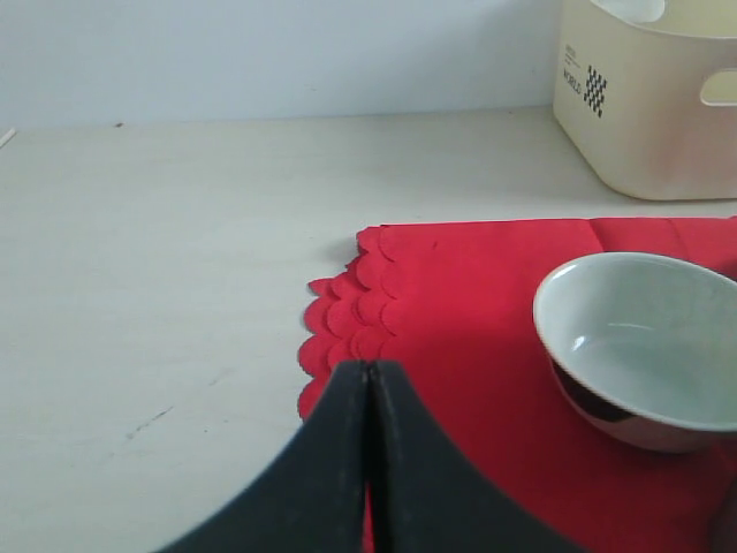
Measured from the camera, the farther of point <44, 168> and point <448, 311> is point <44, 168>.
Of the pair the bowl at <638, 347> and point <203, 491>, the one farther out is the bowl at <638, 347>.
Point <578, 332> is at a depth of 13.0 in.
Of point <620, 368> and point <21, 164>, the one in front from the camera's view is point <620, 368>.
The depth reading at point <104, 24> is 23.5 in.
